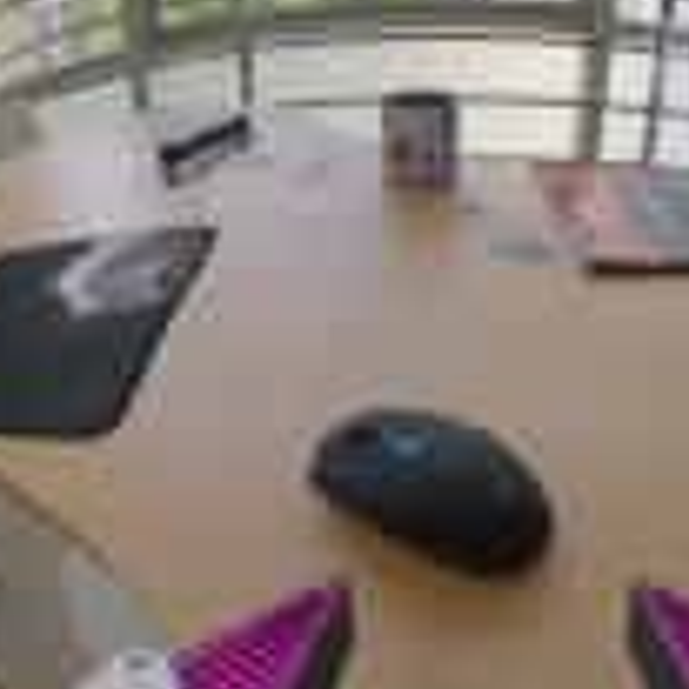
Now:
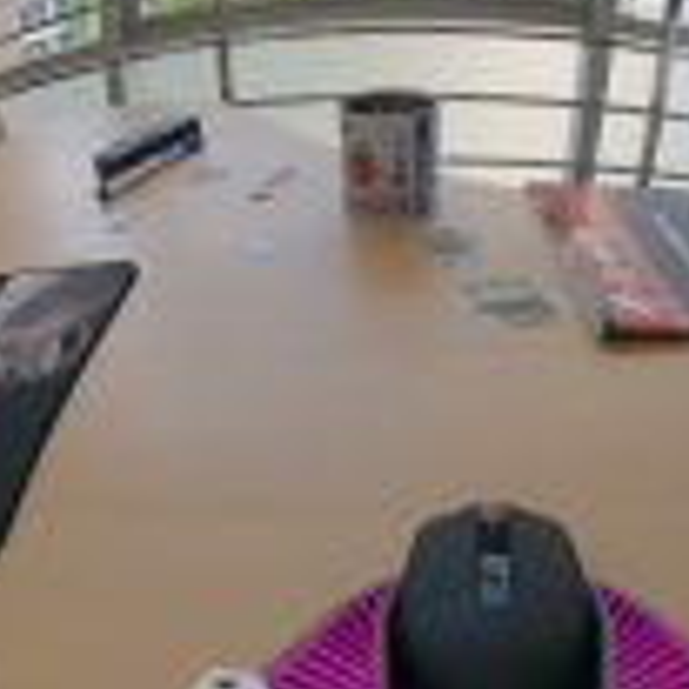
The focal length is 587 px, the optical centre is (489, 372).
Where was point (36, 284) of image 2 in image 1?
[123, 243]
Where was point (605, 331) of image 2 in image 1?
[591, 265]
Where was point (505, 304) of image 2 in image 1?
[514, 249]
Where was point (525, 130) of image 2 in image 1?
[531, 129]
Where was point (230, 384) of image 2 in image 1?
[308, 303]
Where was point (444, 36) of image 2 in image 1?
[453, 42]
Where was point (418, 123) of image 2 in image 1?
[443, 116]
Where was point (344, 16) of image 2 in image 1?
[358, 25]
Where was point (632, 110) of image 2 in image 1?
[631, 109]
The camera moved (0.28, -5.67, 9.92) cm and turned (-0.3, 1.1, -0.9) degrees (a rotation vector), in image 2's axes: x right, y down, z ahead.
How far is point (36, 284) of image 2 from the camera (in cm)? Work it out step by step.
In image 1: (123, 243)
Lens distortion: too large to triangulate
Estimated depth ≈ 33.5 cm
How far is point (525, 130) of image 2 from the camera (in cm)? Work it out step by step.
In image 1: (531, 129)
Lens distortion: too large to triangulate
Estimated depth ≈ 173.4 cm
